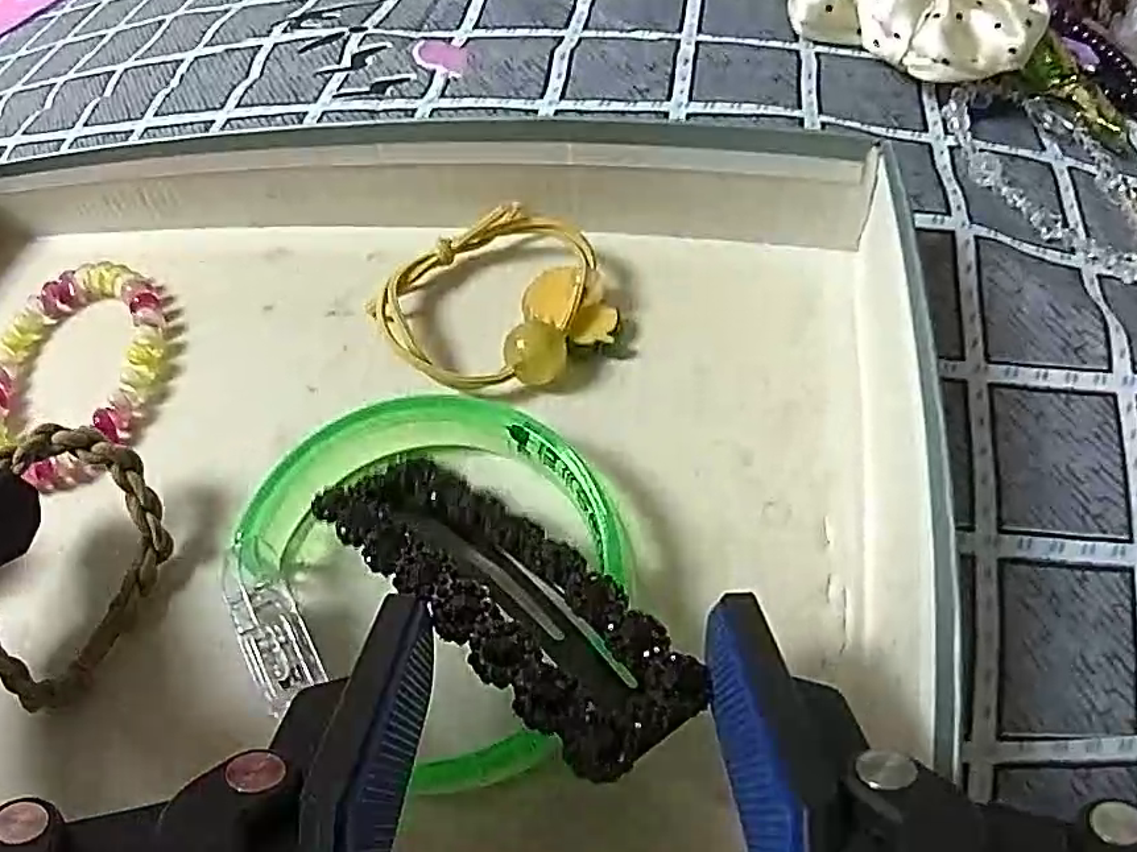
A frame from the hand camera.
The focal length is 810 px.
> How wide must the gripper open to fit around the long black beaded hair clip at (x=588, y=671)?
2.4 centimeters
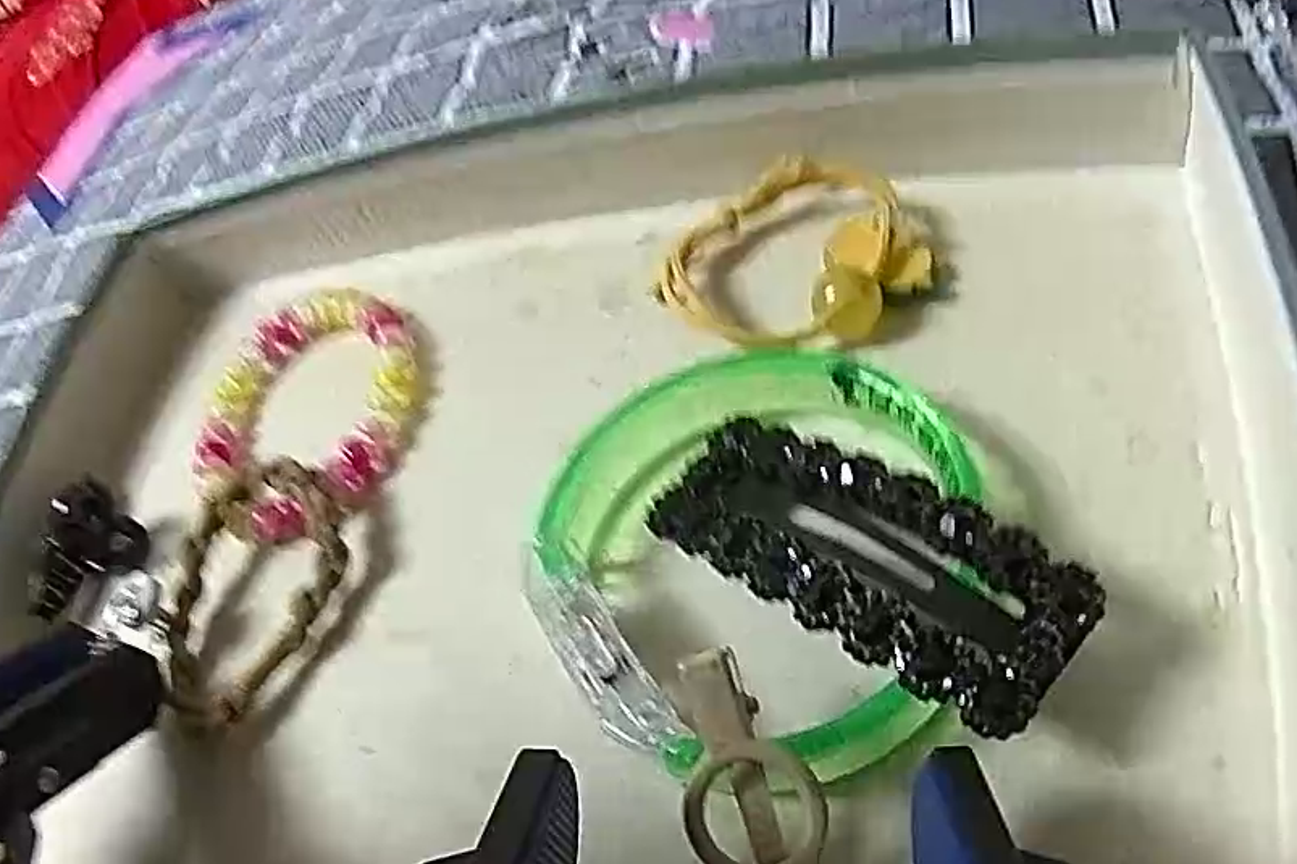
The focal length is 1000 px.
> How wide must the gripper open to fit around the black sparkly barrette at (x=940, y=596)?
2.7 centimeters
